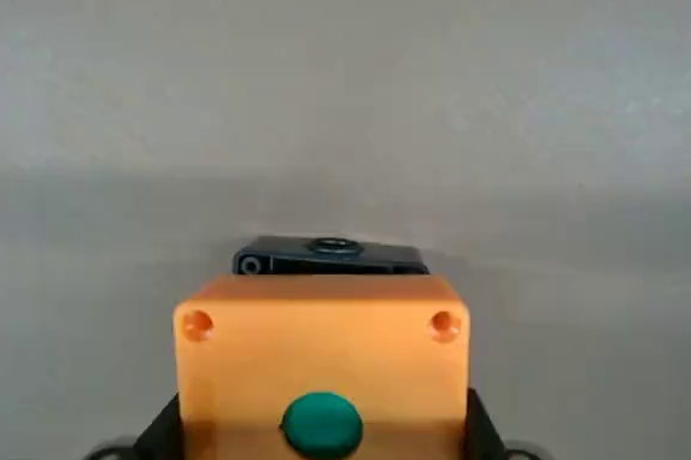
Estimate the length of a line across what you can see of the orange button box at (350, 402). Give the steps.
Physical size ≈ 7.5 cm
Endpoints: (180, 402), (464, 402)
Apparent size = 464 - 180 = 284 px
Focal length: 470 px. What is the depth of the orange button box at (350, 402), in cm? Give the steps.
Depth = focal length × physical size / apparent size = 470 × 7.5 / 284 = 12.4 cm
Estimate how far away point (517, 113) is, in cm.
18.4
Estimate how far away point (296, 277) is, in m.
0.153
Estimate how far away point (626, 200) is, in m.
0.190
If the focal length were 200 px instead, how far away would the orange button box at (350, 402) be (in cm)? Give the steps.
Depth = focal length × physical size / apparent size = 200 × 7.5 / 284 = 5.3 cm
